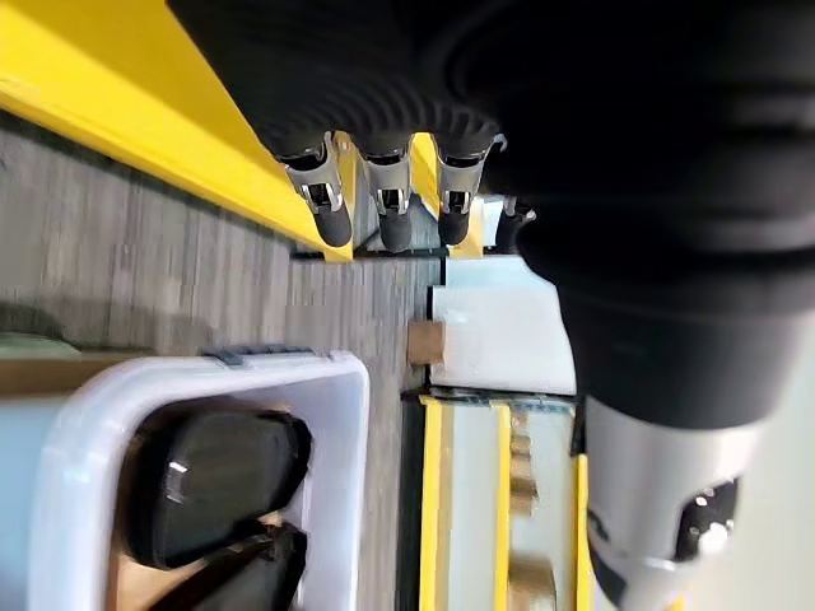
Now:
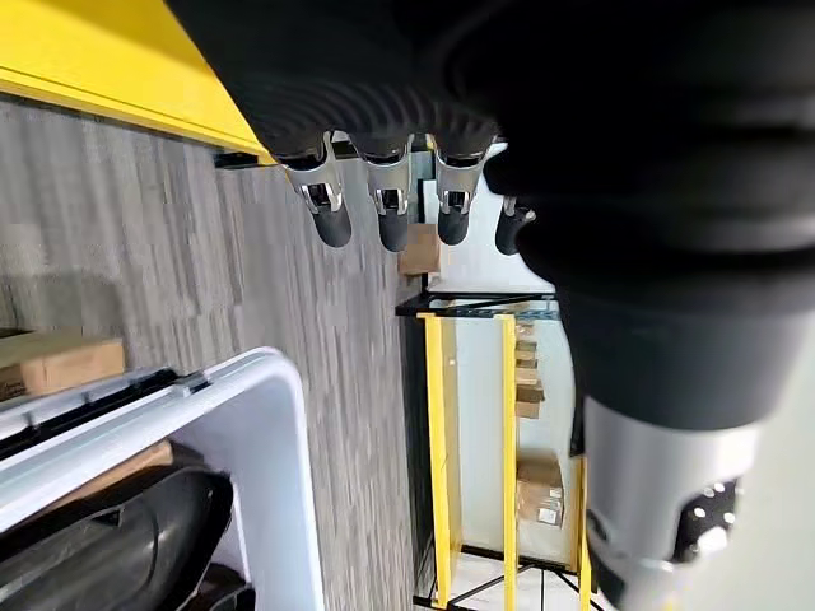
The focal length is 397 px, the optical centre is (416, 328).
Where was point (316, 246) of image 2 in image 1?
[346, 328]
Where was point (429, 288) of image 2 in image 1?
[432, 378]
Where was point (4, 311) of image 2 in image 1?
[147, 334]
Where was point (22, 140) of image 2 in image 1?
[185, 226]
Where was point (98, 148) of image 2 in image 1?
[225, 237]
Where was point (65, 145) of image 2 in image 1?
[207, 233]
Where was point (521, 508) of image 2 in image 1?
out of view
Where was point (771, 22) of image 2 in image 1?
on the gripper
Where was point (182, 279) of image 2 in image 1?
[253, 335]
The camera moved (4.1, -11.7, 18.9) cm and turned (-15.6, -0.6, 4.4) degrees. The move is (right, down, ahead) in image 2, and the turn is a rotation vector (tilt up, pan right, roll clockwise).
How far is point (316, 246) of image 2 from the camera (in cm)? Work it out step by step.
Same point in image 1: (346, 328)
Lens distortion: small
With the camera's turn undone = (346, 328) rotated by (15.6, 0.6, -4.4) degrees = (344, 223)
Parallax in x = 344 - 316 = 28 px
Pixels from centre = 344 - 416 = -72 px
Depth = (focal length · move right - pixels from centre · move ahead) / parallax = (397 · 4.1 - (-72) · 18.9) / 28 = (1627.7 - (-1360.8)) / 28 = 2988.5 / 28 = 106.7 cm
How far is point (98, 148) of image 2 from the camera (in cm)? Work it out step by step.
Same point in image 1: (225, 237)
Lens distortion: small
With the camera's turn undone = (225, 237) rotated by (15.6, 0.6, -4.4) degrees = (199, 131)
Parallax in x = 199 - 98 = 101 px
Pixels from centre = 199 - 416 = -217 px
Depth = (focal length · move right - pixels from centre · move ahead) / parallax = (397 · 4.1 - (-217) · 18.9) / 101 = (1627.7 - (-4101.3)) / 101 = 5729 / 101 = 56.7 cm
